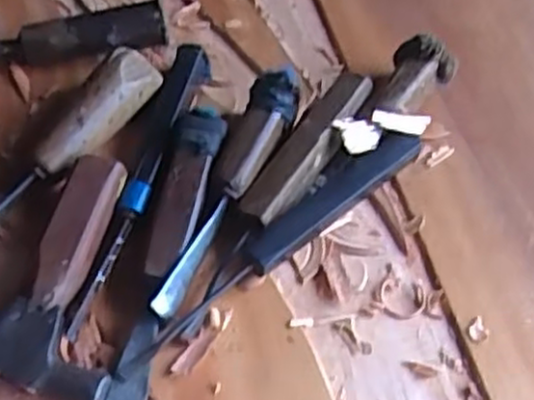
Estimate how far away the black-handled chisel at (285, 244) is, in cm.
45.6
